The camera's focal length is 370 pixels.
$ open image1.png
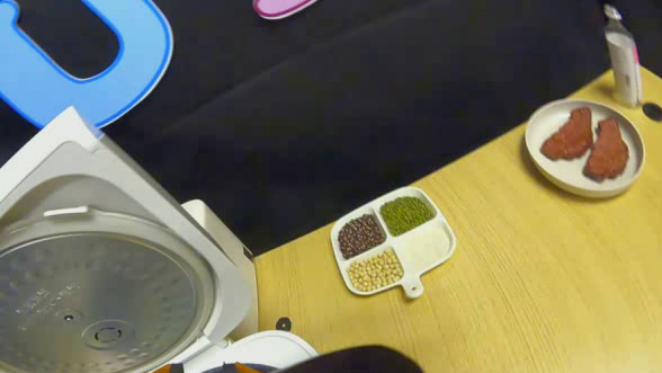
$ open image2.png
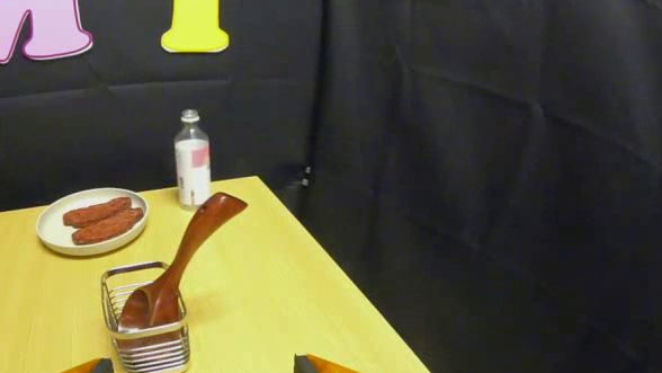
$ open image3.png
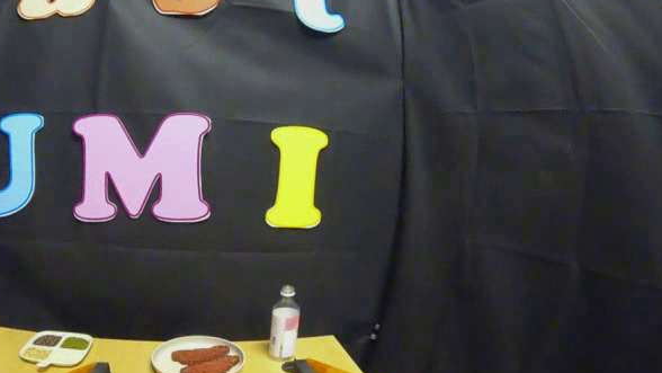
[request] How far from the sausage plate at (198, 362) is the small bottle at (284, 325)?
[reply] Around 211mm.
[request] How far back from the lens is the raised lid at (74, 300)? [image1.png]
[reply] Roughly 184mm from the viewpoint.
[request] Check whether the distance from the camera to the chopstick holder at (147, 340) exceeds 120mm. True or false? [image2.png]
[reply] True
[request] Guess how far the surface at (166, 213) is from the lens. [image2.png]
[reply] Roughly 595mm.
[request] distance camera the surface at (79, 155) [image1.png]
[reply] Roughly 138mm from the viewpoint.
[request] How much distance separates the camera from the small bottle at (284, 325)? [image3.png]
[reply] About 738mm from the camera.
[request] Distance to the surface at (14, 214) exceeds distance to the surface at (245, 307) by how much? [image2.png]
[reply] 87mm farther.
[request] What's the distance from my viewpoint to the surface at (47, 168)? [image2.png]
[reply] The depth is 622mm.
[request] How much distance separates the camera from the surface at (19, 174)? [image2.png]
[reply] About 579mm.
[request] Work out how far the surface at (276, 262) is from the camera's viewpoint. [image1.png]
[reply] About 569mm from the camera.
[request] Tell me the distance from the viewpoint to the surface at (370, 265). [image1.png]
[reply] The depth is 476mm.
